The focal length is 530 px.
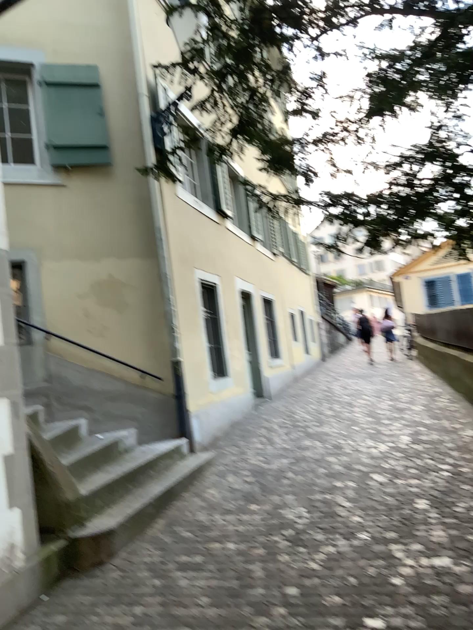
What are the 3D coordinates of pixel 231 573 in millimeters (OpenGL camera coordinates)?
(-36, -1592, -3221)

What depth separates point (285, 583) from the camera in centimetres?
303

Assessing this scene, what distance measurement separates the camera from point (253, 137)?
153 inches

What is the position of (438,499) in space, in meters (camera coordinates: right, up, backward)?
(1.52, -1.41, -3.99)

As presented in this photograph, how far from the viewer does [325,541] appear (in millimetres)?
3523

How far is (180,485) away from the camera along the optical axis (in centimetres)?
496

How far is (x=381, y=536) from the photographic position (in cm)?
348

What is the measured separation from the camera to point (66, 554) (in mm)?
3477

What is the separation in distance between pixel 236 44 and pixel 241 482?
3.70 metres

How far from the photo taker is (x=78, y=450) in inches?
181

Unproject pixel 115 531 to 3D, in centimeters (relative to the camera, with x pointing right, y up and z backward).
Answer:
(-90, -162, -390)

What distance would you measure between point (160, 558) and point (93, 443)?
166 centimetres

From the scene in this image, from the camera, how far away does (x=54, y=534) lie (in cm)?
353

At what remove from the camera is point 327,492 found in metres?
4.49
